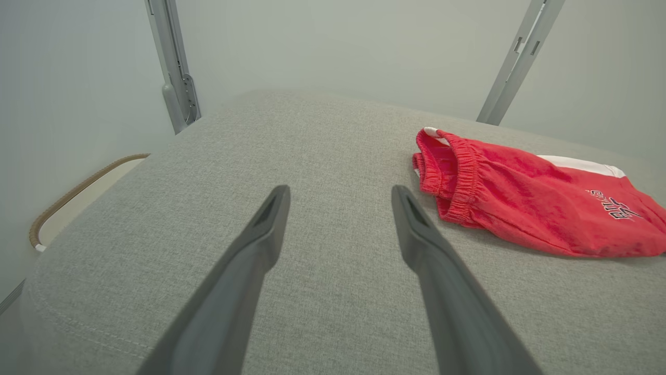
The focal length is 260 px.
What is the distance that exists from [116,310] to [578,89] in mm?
1047

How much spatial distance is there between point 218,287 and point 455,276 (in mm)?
61

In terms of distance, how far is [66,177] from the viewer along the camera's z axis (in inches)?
18.89

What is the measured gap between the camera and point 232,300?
0.204 ft

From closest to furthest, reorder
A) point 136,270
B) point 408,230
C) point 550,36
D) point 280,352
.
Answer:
point 408,230, point 280,352, point 136,270, point 550,36

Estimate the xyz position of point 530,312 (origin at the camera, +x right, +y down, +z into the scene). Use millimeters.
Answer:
(165, 111, 203)

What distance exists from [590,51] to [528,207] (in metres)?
0.707

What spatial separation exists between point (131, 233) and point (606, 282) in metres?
0.444

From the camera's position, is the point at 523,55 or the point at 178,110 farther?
the point at 178,110

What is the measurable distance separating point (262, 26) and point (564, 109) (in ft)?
3.010

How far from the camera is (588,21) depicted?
0.586 metres

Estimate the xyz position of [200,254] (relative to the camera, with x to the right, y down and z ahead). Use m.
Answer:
(-0.113, 0.065, 0.215)

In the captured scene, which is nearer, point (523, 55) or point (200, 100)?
point (523, 55)

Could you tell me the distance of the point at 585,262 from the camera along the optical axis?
9.36 inches

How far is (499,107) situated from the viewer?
2.462ft

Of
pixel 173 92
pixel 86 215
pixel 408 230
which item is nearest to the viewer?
pixel 408 230

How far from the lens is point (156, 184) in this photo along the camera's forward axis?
27.3 cm

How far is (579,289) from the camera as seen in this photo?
21.8cm

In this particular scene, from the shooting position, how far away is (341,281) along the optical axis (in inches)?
8.25

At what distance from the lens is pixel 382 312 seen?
197 millimetres

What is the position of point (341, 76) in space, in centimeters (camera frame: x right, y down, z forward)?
(2.8, -31.6, 78.2)

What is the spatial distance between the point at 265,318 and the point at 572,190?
32.8 cm
